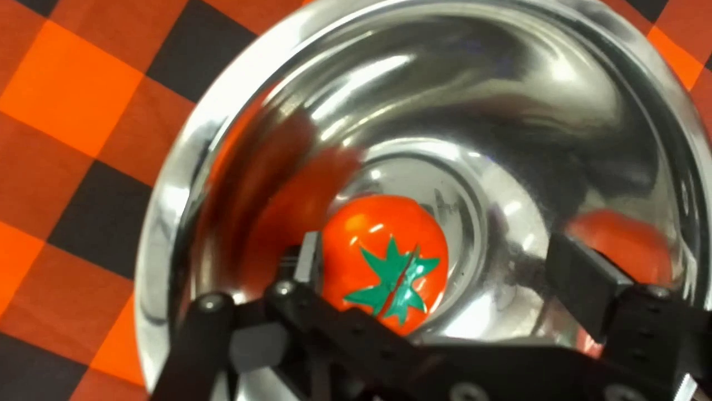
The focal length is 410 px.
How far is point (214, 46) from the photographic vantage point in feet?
0.579

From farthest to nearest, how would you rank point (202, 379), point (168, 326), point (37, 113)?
point (37, 113), point (168, 326), point (202, 379)

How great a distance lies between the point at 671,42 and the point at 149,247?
0.896 feet

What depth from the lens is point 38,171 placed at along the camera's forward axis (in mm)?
167

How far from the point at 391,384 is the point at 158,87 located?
15.6 cm

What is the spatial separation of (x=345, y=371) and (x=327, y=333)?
0.013 m

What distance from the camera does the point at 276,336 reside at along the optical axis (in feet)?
0.374

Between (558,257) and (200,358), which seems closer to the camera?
(200,358)

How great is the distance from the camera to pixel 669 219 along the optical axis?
162 mm

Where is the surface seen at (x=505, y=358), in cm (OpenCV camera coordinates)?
(3.4, 3.6, 9.3)

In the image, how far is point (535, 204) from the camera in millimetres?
191

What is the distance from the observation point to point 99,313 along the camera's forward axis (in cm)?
17.7

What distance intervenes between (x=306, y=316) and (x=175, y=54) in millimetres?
132

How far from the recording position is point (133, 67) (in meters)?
0.171

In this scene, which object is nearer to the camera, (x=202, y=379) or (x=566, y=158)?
(x=202, y=379)

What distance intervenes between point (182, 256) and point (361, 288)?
0.069m

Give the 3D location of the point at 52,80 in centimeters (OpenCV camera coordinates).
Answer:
(-12.3, -4.9, 16.6)

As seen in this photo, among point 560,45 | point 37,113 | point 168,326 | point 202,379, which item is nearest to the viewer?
point 202,379

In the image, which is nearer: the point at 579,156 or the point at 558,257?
the point at 558,257

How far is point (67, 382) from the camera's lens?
0.580ft

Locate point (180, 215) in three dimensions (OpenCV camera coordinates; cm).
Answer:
(-4.8, 0.4, 11.2)

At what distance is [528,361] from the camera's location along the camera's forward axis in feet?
0.302

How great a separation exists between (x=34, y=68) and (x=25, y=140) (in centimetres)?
2.9
